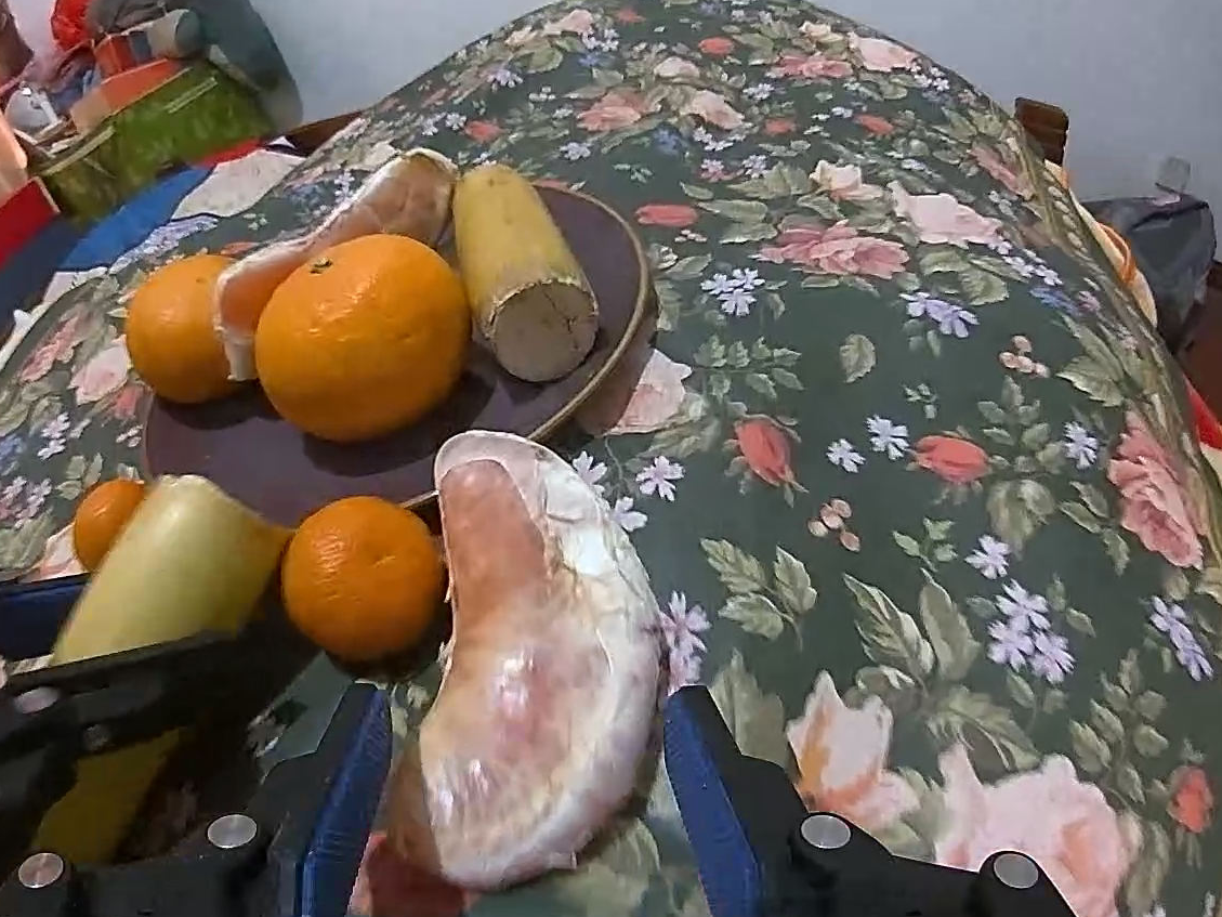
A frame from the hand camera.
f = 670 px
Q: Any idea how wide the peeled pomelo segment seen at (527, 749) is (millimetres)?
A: 38
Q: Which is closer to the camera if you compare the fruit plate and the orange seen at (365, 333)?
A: orange
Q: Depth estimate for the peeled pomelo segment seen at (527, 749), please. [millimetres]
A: 108
